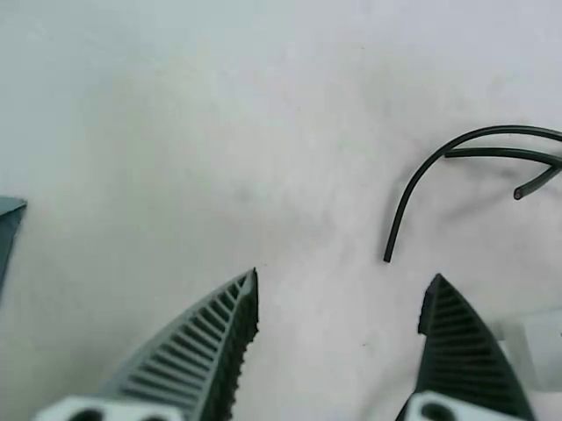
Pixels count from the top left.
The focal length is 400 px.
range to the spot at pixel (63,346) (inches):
7.1
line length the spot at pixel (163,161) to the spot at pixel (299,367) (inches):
4.6
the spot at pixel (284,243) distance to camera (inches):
7.3
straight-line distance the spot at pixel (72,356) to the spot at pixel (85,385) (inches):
0.6
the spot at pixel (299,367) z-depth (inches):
6.7
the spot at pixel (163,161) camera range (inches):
7.8
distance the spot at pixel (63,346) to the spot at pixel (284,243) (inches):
4.3
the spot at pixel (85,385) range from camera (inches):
6.9
